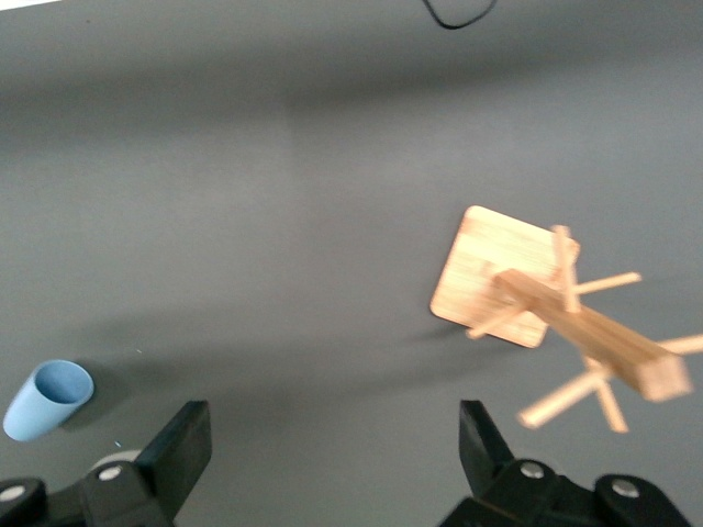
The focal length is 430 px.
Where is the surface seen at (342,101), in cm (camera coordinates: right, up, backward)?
(-1.6, 21.9, -56.8)

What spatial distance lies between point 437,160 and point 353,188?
120mm

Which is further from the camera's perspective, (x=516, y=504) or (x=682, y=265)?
(x=682, y=265)

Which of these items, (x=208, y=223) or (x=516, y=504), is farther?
(x=208, y=223)

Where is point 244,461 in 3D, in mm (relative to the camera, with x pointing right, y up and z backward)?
(-168, -300, -644)

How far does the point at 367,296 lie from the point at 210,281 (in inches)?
8.91

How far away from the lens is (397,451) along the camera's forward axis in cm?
63.0

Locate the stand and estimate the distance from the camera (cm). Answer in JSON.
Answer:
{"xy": [549, 313], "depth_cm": 40.0}

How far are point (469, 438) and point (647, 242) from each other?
0.57 meters

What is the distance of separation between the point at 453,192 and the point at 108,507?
542mm

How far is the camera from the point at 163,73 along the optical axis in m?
0.57

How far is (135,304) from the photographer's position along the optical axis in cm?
62.0

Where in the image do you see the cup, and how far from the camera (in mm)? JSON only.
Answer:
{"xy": [47, 401], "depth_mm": 561}

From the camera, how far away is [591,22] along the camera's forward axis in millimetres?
540

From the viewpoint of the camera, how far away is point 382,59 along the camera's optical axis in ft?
1.83

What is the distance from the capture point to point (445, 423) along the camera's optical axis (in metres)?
0.62

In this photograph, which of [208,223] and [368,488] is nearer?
[208,223]

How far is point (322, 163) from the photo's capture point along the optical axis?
0.58 meters

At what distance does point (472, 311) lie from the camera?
1.926 feet
